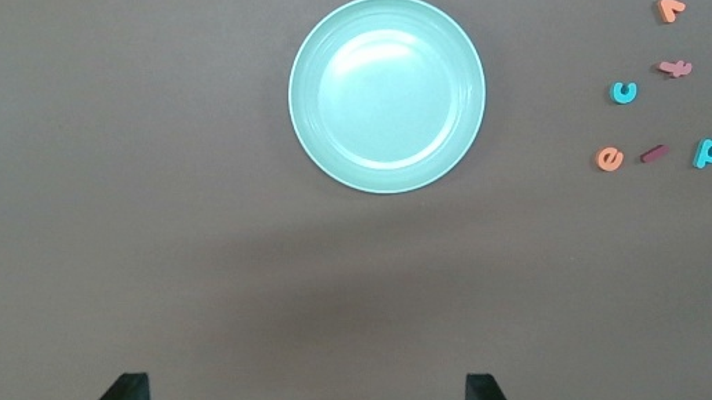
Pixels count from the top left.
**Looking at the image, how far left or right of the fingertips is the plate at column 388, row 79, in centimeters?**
5.7 centimeters right

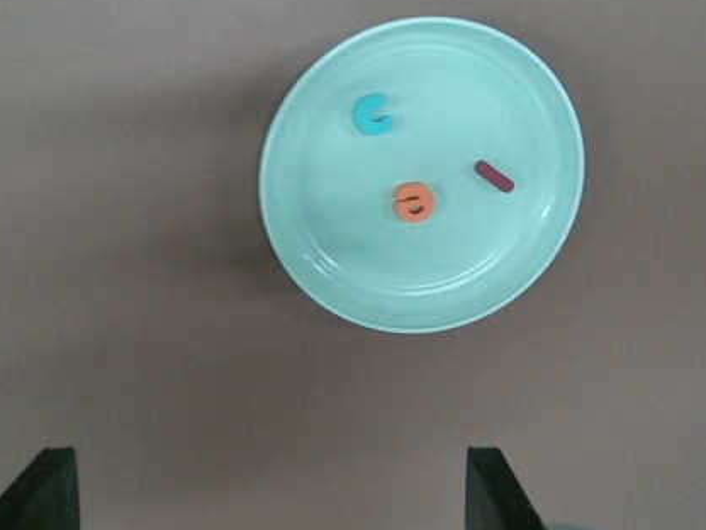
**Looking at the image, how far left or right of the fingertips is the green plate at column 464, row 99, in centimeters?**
10.0 centimeters right

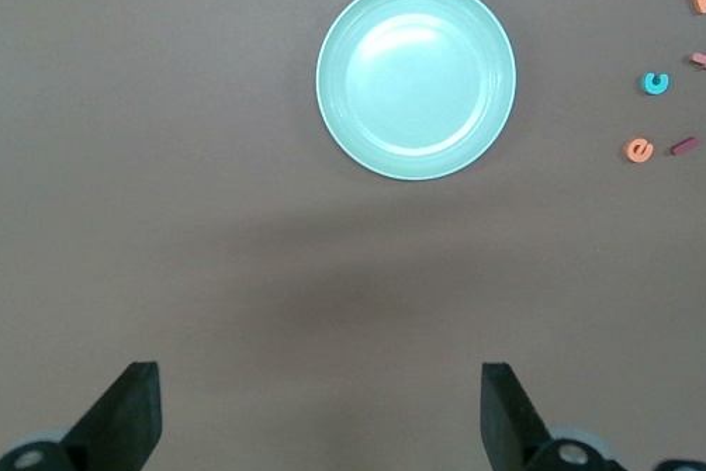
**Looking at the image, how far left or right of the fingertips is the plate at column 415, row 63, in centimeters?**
7.0 centimeters right

